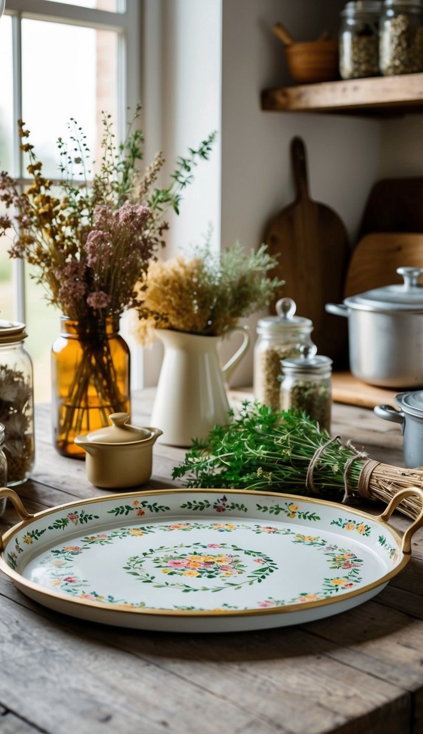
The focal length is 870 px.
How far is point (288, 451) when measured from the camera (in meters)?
1.15

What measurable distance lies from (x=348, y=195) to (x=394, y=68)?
452 millimetres

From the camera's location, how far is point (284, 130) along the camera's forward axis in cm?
197

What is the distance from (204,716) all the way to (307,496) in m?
0.53

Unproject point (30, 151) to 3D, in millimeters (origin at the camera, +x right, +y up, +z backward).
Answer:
(-283, 339, -1355)

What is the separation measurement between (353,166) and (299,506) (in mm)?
1267

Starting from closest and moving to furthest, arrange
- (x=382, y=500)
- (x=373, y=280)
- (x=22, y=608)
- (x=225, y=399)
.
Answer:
1. (x=22, y=608)
2. (x=382, y=500)
3. (x=225, y=399)
4. (x=373, y=280)

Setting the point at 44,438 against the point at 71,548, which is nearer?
the point at 71,548

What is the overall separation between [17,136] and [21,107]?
2.5 inches

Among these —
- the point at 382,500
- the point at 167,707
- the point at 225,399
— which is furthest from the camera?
the point at 225,399

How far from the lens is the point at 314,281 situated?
2.04 meters

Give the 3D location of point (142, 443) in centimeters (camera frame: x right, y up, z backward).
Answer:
(-9, -11, -119)

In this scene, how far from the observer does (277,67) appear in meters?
1.94

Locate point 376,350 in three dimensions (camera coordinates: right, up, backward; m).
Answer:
(0.33, 0.03, -1.71)

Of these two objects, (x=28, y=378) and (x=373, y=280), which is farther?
(x=373, y=280)

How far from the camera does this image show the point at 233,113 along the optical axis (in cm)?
186

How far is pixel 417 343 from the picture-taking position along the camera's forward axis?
1656 millimetres

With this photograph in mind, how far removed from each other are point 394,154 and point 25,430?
1.30 m

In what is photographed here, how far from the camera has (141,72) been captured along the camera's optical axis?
75.9 inches

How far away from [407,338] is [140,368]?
0.65m

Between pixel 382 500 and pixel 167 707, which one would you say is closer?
pixel 167 707

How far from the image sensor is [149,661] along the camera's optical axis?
0.72 metres

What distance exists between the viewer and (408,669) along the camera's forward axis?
0.71 meters
